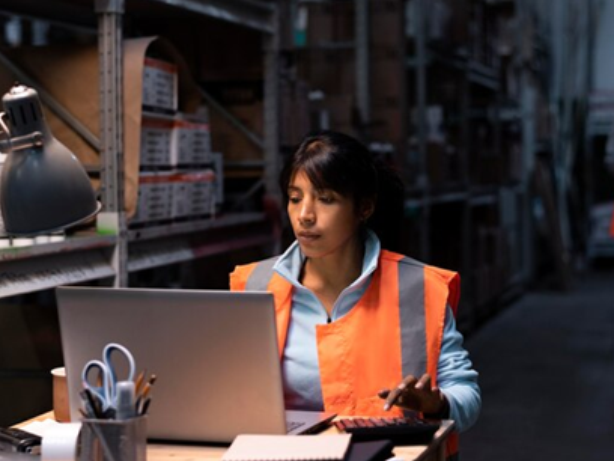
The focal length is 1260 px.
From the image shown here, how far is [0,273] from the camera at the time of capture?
10.5 feet

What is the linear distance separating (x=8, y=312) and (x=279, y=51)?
157 cm

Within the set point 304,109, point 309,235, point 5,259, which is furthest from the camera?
point 304,109

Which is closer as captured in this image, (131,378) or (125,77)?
(131,378)

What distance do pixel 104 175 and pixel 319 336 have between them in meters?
1.46

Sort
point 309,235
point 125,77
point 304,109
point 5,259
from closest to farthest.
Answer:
point 309,235 < point 5,259 < point 125,77 < point 304,109

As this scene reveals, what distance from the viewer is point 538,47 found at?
41.0 feet

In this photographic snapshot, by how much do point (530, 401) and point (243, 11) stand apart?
2551 mm

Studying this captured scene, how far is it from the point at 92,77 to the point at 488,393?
10.6ft

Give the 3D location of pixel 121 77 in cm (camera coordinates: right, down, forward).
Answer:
(-56, -46, 381)

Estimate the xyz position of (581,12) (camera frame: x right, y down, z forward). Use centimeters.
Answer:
(297, -235, 1349)

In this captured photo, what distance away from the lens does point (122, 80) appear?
3860 mm

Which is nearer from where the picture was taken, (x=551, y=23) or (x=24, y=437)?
(x=24, y=437)

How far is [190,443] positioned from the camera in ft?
7.03

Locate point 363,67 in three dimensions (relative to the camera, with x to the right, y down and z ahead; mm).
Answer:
(299, -865, 6639)

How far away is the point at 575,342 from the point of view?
316 inches

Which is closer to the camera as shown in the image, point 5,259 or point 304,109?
point 5,259

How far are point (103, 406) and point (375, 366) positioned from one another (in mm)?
702

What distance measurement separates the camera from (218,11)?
453cm

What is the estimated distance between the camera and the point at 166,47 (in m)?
4.22

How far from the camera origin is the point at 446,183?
8269 millimetres

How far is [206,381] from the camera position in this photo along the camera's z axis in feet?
6.81

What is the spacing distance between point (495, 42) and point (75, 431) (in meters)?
8.43
